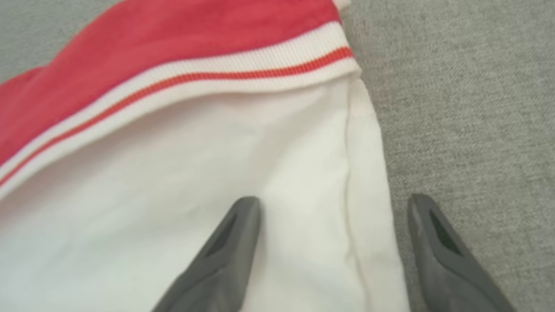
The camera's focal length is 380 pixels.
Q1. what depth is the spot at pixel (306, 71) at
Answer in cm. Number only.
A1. 10.7

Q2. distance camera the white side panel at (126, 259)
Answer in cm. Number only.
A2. 11.2

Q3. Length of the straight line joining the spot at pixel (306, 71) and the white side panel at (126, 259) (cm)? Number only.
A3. 7.4

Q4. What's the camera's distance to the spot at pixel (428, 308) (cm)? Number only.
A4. 8.0

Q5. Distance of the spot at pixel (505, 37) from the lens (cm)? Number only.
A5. 11.8

